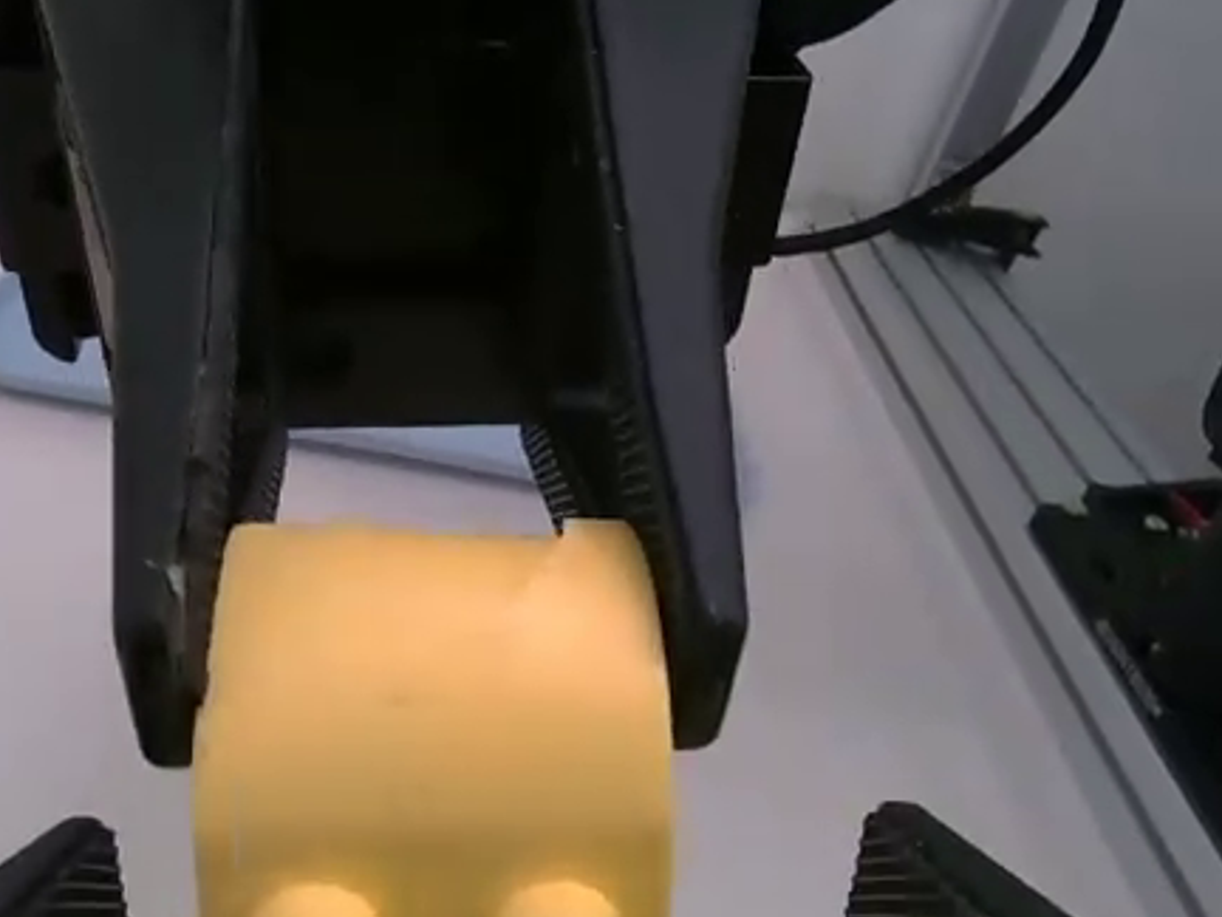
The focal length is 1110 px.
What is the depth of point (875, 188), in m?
0.86
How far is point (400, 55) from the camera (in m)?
0.12
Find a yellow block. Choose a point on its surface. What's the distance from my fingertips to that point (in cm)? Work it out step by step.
Where the fingertips would meet: at (491, 873), depth ≈ 9.5 cm
Yellow block: at (439, 808), depth ≈ 7.1 cm
Forward = object depth − fingertip depth = 7.1 − 9.5 = -2.4 cm
Right of the fingertips ≈ -0.3 cm
Down from the fingertips ≈ -1.3 cm
Straight-line distance = √(forward² + right² + down²) = √((-2.4)² + (-0.3)² + (-1.3)²) = 2.7 cm
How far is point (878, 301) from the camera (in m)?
0.73
